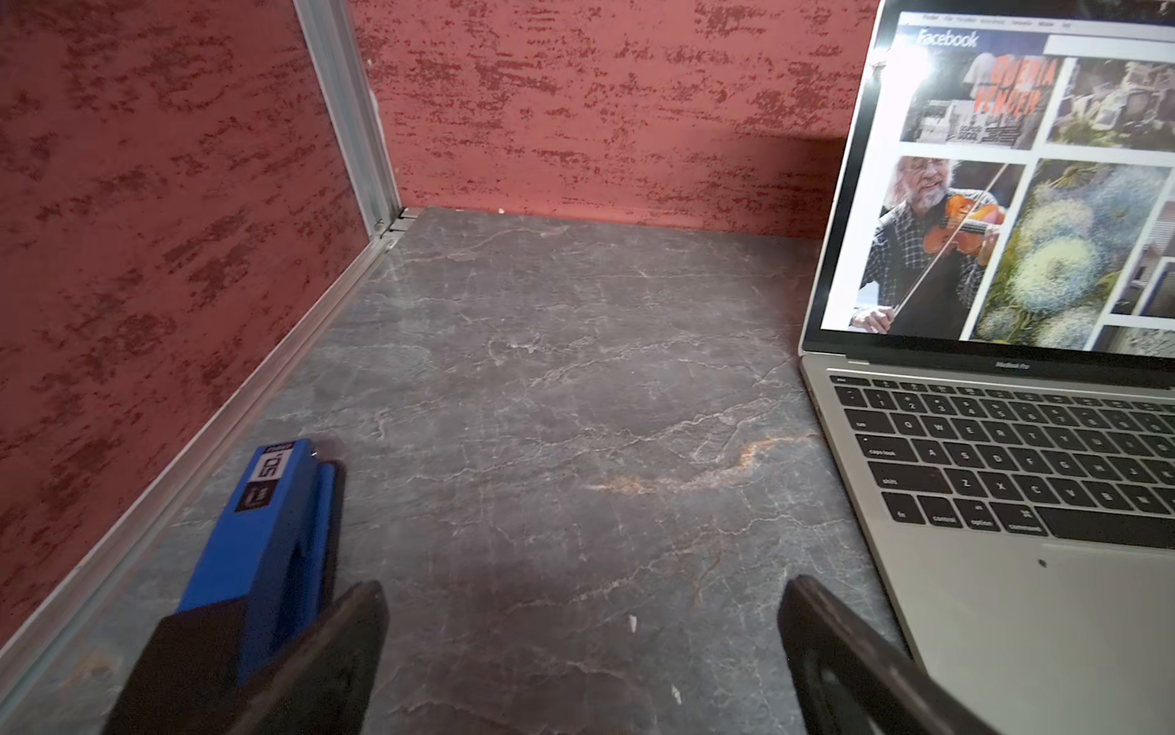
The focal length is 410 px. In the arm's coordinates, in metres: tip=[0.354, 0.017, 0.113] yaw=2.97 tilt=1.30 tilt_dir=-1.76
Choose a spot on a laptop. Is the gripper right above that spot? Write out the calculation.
Laptop: at (989, 338)
Going straight down, the gripper lands at: (573, 703)
Gap right in the image: about 0.292 m
Gap up in the image: about 0.189 m
Image right, in the arm's axes = (cos(yaw), sin(yaw)) = (cos(2.97), sin(2.97)) = (-0.985, 0.171)
Image up, in the arm's axes = (-sin(yaw), cos(yaw)) = (-0.171, -0.985)
Move = gap right * image right + gap up * image up = 0.292 * (-0.985, 0.171) + 0.189 * (-0.171, -0.985) = (-0.320, -0.136) m
Target = tip + move = (0.354, 0.017) + (-0.320, -0.136) = (0.034, -0.119) m
Distance to move = sqrt((-0.320)^2 + (-0.136)^2) = 0.348 m
Lined up (within 0.02 m)? 0.348 >= 0.02, so no
